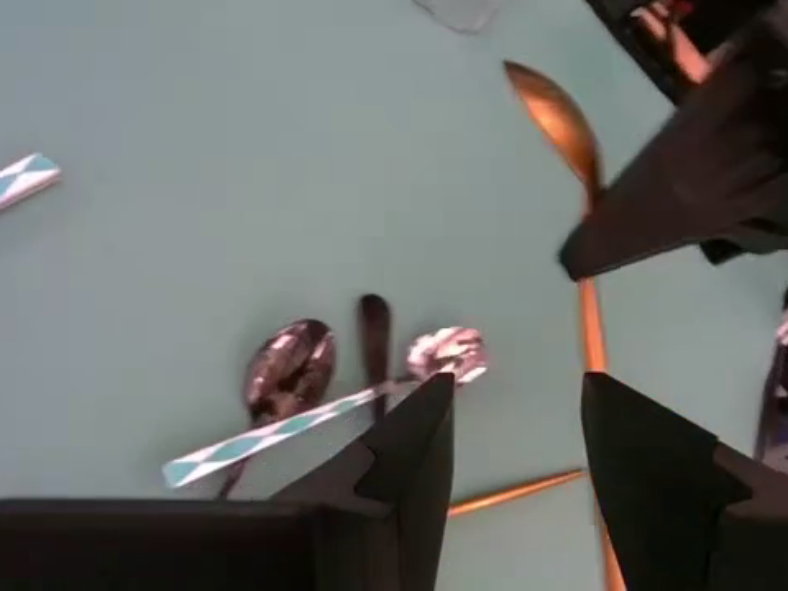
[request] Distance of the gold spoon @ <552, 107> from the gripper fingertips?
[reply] 3.6 inches
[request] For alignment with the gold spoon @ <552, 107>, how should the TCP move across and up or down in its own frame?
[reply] right 0.6 inches and up 2.2 inches
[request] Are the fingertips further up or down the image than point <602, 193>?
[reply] down
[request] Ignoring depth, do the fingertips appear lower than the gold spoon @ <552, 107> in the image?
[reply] yes
